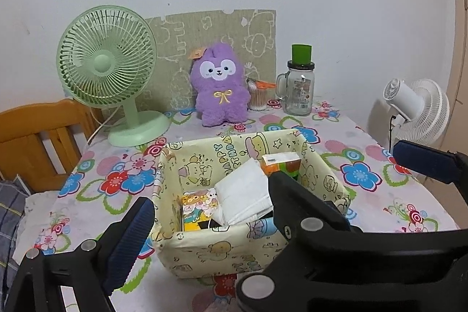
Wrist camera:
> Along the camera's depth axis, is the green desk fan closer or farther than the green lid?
closer
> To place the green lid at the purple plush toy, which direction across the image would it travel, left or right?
left
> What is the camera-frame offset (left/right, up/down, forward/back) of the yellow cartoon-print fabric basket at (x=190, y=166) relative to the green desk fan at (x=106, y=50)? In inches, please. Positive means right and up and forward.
[+6.9, -8.0, -1.0]
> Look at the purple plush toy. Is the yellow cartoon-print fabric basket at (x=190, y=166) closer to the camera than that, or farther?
closer
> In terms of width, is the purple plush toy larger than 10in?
no
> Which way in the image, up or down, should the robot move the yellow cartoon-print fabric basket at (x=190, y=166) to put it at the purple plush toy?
up
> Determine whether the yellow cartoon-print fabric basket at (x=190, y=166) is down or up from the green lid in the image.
down
